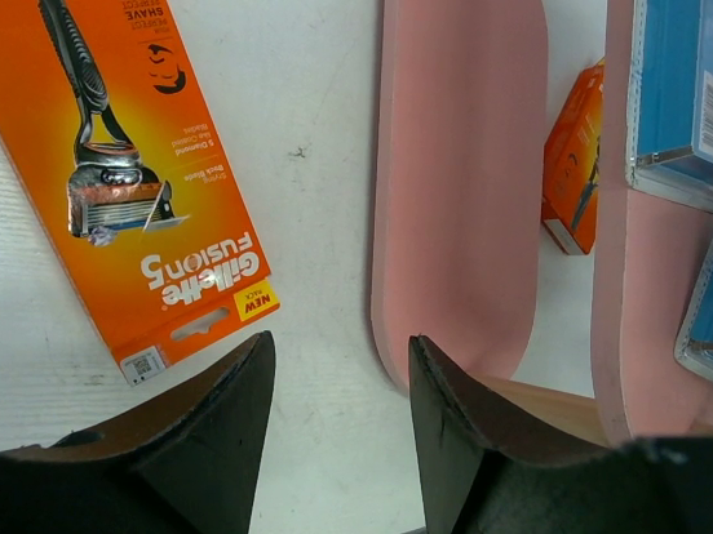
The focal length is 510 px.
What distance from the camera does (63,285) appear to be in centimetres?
26.4

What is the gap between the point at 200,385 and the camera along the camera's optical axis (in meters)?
0.101

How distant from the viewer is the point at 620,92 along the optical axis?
0.731 feet

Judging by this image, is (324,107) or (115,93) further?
(324,107)

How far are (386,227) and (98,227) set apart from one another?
183 mm

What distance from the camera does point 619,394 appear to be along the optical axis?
0.228 m

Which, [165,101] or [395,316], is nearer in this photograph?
[165,101]

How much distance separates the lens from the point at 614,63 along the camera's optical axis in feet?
0.748

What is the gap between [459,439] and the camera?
0.077m

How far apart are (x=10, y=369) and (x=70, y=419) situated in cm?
4.0

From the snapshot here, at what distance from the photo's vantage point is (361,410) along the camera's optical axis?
381 mm

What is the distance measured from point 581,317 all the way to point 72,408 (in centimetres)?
49.8

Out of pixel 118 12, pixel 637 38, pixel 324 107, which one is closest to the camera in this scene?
pixel 637 38

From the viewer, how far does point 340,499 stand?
37.3cm

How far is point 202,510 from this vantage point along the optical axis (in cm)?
8.1

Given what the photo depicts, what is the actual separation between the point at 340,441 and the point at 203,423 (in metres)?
0.306

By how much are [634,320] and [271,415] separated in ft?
0.744

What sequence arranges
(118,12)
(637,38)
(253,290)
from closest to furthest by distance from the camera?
(637,38)
(118,12)
(253,290)

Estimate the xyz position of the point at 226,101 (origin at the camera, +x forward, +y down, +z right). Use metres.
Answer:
(0.315, -0.102, -0.080)

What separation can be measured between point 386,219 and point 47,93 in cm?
21.0

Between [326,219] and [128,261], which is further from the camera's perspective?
[326,219]

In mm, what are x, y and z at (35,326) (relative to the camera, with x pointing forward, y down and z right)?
(258, 31, -164)

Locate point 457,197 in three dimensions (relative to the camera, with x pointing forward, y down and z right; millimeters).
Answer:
(396, -53, 79)
